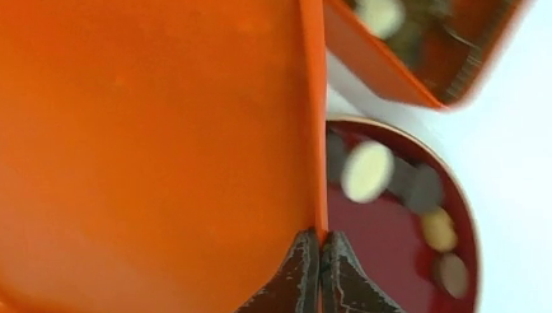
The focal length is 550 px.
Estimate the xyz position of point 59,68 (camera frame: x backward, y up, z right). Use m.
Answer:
(-0.147, 0.022, -0.055)

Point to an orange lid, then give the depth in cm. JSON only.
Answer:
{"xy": [83, 102], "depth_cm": 15.0}

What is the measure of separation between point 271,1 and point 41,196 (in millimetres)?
107

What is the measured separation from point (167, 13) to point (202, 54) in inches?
0.46

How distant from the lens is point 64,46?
0.467 ft

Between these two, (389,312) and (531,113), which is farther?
(531,113)

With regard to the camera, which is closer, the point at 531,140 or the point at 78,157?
the point at 78,157

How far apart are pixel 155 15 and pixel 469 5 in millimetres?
268

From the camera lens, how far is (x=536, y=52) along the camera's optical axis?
421mm

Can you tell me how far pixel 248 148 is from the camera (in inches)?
5.48

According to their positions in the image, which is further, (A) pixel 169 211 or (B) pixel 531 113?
(B) pixel 531 113

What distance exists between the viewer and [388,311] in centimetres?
8.7

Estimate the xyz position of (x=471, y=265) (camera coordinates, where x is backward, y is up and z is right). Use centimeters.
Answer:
(-40.6, -8.3, 15.0)

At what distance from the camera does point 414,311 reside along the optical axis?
0.415 m

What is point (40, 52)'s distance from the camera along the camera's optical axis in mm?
146

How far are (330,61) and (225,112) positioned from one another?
0.705ft

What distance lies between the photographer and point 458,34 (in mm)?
336

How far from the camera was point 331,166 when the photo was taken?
13.24 inches
